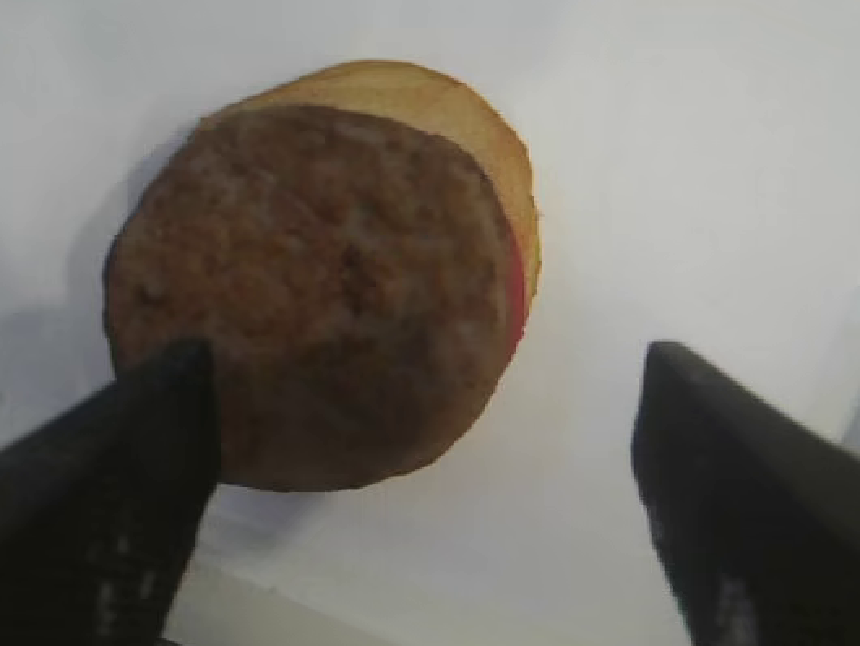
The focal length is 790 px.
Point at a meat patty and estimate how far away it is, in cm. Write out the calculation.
Position in the image: (315, 294)
Edges: (104, 297), (516, 297)
Apparent size = 516 − 104 = 412 px
Physical size ≈ 8.9 cm
Depth = focal length × physical size ÷ apparent size = 790 × 8.9 ÷ 412 = 17.1 cm
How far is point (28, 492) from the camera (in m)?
0.07
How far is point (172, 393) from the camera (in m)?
0.10
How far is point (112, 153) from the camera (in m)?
0.20
